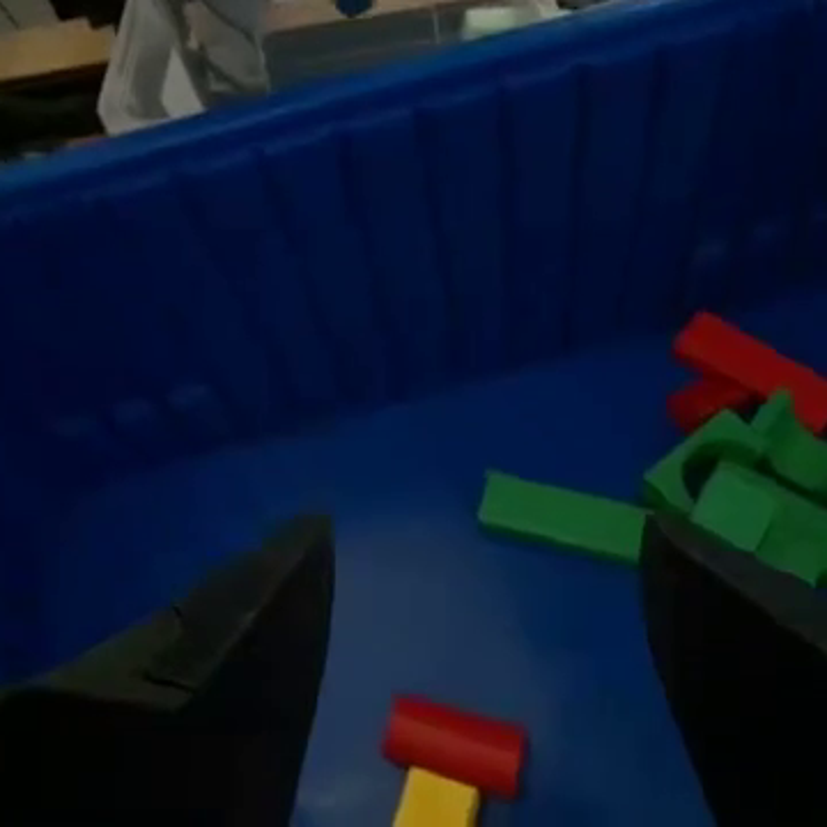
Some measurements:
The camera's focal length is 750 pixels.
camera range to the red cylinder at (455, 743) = 316 mm
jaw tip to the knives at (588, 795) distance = no knives visible
